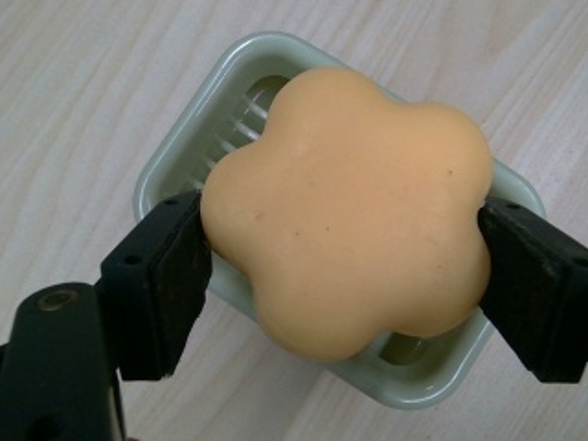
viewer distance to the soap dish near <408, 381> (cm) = 12.5
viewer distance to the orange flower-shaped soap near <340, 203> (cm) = 8.1
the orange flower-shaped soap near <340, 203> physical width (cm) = 5.7
